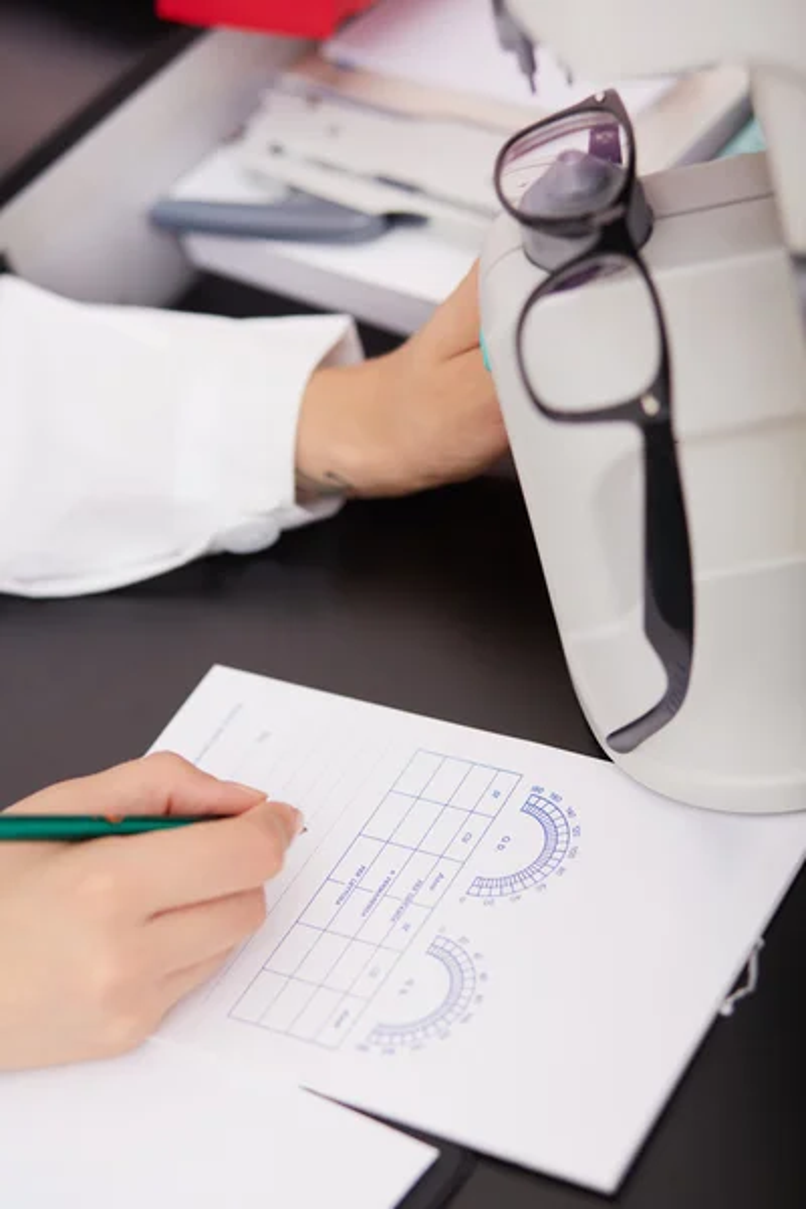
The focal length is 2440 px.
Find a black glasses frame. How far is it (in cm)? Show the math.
Pixel: (629, 412)
Edge pixels: (569, 109), (678, 708)
Span in the image = sqrt((678 - 569)^2 + (708 - 109)^2) = 609 px
Real span ≈ 18.8 cm
Depth = focal length * real span / span in the image = 2440 * 18.8 / 609 = 75.3 cm
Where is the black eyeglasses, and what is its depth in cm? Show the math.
Pixel: (611, 345)
Edge pixels: (557, 115), (678, 708)
Span in the image = sqrt((678 - 557)^2 + (708 - 115)^2) = 605 px
Real span ≈ 18.2 cm
Depth = focal length * real span / span in the image = 2440 * 18.2 / 605 = 73.4 cm
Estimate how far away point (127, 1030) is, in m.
0.783
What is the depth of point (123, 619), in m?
0.974
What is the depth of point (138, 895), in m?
0.784
